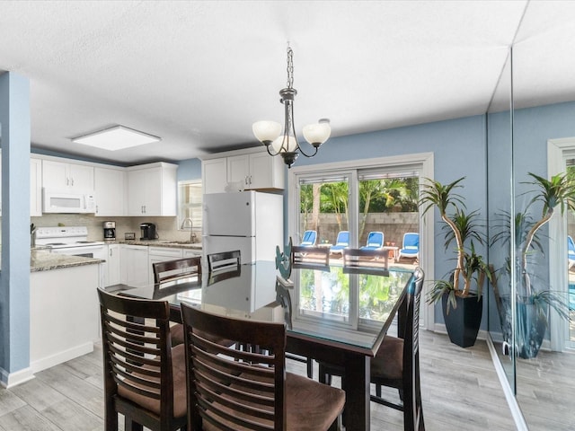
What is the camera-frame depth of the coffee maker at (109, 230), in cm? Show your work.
Edges: (109, 220), (108, 240)
True size across the line of sight ≈ 36.6 cm
Apparent size = √((109 - 108)² + (240 - 220)²) = 20 px
Focal length ≈ 300 px
Depth = focal length · true size / apparent size = 300 · 36.6 / 20 = 549.0 cm
